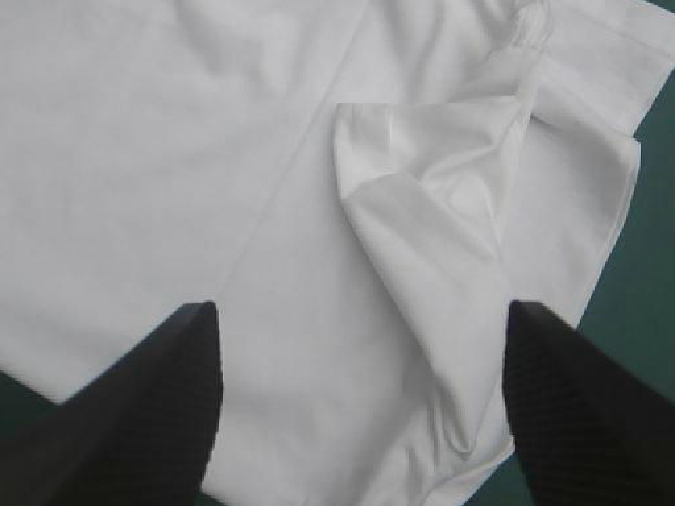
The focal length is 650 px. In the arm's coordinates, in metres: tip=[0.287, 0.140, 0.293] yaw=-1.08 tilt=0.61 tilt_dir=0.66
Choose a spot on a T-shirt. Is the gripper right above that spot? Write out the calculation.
T-shirt: at (342, 116)
Spot straight below the gripper: (400, 342)
Offset right in the image: about -0.030 m
Offset up in the image: about 0.114 m
Image right, in the arm's axes = (cos(yaw), sin(yaw)) = (cos(-1.08), sin(-1.08)) = (0.471, -0.882)
Image up, in the arm's axes = (-sin(yaw), cos(yaw)) = (0.882, 0.471)
Move = offset right * image right + offset up * image up = -0.030 * (0.471, -0.882) + 0.114 * (0.882, 0.471) = (0.086, 0.080) m
New position = tip + move = (0.287, 0.140) + (0.086, 0.080) = (0.373, 0.220) m
Length of the move = sqrt(0.086^2 + 0.080^2) = 0.117 m
Lined up (within 0.02 m)? 0.117 >= 0.02, so no
